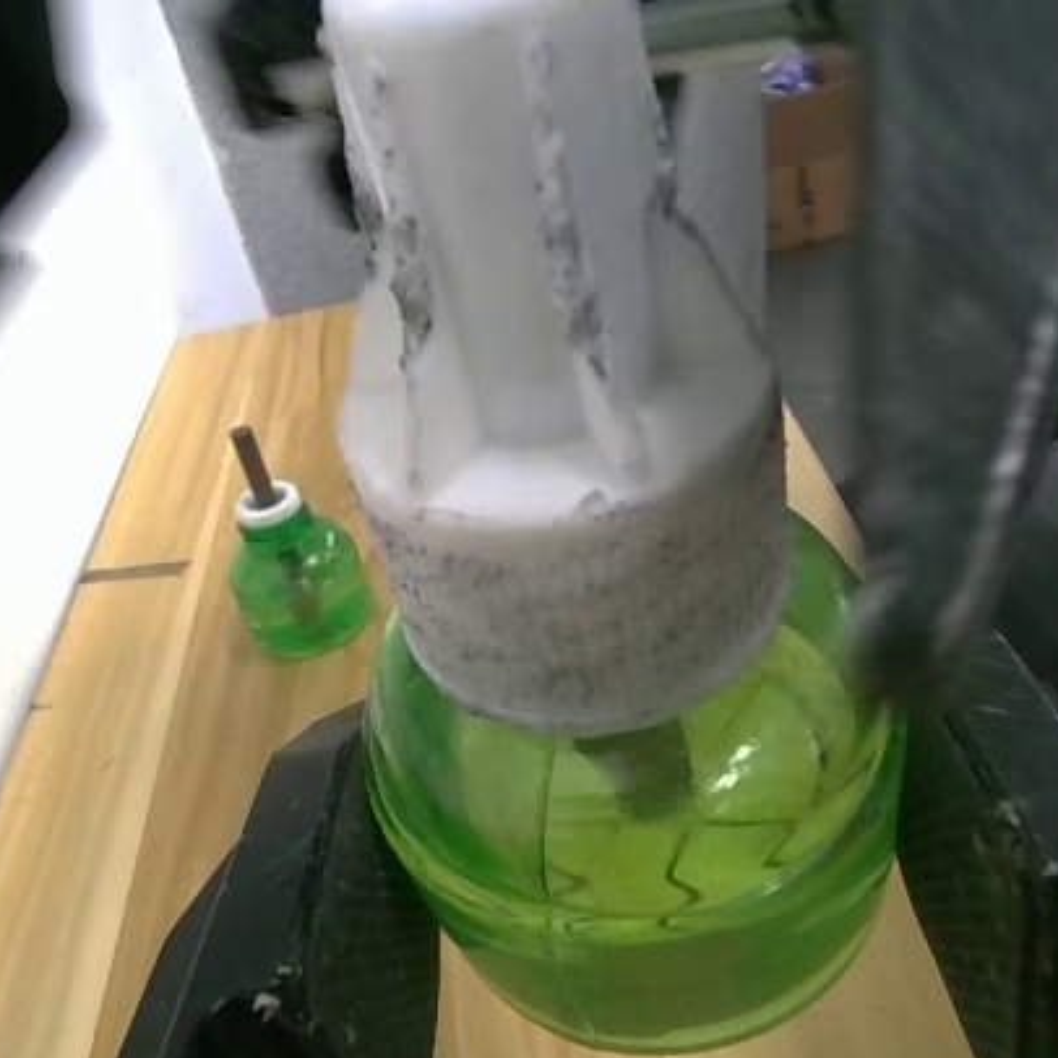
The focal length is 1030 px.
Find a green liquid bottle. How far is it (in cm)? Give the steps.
Location: (548, 853)
Opposite edges: (411, 868), (899, 747)
Span in pixels = √((899 − 411)² + (868 − 747)²) = 503 px
True span ≈ 3.6 cm
Distance from the camera = focal length × true span / span in pixels = 1030 × 3.6 / 503 = 7.4 cm
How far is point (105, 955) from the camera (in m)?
0.28
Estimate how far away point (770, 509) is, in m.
0.06
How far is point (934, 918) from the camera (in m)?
0.08
